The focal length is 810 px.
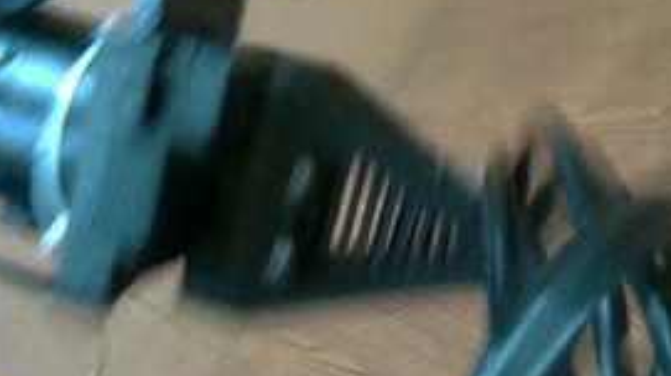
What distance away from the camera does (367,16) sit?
3.372 ft

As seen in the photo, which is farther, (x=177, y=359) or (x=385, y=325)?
(x=177, y=359)

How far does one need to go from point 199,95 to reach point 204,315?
2.620ft

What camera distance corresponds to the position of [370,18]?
103.0cm

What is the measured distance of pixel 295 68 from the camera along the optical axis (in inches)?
8.11

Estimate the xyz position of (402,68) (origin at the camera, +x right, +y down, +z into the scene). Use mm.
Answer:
(89, -153, 1052)

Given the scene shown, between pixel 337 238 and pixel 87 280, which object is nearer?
pixel 87 280

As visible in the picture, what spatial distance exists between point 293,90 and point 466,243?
59 millimetres

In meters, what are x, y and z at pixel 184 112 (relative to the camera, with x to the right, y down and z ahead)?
(-0.032, -0.016, 0.189)

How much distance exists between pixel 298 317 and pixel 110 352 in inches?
8.61

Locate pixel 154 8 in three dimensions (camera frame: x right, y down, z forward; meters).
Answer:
(-0.039, -0.040, 0.195)

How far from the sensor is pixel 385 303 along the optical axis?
74.5cm

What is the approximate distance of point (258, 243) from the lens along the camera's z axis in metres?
0.210

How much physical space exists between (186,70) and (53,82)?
1.82 inches

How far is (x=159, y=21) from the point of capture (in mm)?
192

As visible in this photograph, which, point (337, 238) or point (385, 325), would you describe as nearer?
point (337, 238)

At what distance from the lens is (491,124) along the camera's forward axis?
0.787 meters

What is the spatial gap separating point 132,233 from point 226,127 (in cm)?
3.3

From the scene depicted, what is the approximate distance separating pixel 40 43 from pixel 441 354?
46.6cm

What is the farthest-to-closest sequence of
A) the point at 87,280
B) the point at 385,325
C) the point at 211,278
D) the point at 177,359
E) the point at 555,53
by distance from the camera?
the point at 177,359, the point at 555,53, the point at 385,325, the point at 211,278, the point at 87,280

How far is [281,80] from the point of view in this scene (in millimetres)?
205

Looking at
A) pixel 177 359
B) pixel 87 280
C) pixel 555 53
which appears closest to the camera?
pixel 87 280

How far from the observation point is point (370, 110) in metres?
0.210
